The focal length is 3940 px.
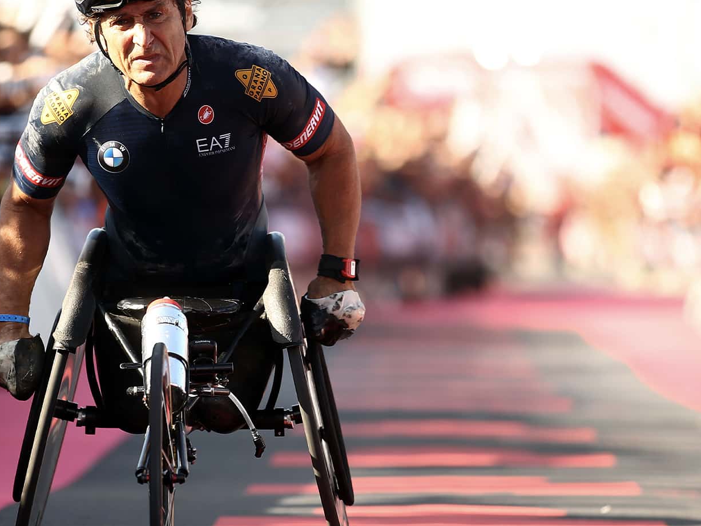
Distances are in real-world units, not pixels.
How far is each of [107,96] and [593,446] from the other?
33.0ft

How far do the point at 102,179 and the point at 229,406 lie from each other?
31.4 inches

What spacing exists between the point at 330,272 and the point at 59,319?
3.19 ft

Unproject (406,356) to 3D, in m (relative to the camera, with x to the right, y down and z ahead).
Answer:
(0.55, 0.91, 38.62)

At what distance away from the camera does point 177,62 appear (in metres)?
11.8

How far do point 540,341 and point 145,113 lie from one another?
1311 inches

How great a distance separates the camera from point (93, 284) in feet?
39.6

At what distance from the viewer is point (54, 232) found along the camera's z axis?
111ft

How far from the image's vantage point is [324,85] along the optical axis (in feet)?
191

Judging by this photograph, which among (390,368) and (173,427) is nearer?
(173,427)

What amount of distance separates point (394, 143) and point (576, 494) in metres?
51.9

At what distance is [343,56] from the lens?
67.1m

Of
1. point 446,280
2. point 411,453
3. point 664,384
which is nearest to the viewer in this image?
point 411,453

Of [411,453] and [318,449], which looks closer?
[318,449]

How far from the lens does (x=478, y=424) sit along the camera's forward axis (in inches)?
959

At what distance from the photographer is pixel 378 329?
49.3 meters

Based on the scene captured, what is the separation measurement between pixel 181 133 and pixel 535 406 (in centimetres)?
1561

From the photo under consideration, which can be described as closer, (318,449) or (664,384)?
(318,449)

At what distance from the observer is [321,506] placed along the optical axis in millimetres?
16092

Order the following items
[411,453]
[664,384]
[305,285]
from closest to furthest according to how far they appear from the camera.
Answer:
[411,453] → [664,384] → [305,285]

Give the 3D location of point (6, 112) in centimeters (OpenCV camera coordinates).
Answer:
(-260, -113, 2976)

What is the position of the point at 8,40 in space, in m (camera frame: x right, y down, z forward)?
(-2.57, -1.67, 29.65)

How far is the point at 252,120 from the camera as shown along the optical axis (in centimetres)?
1203
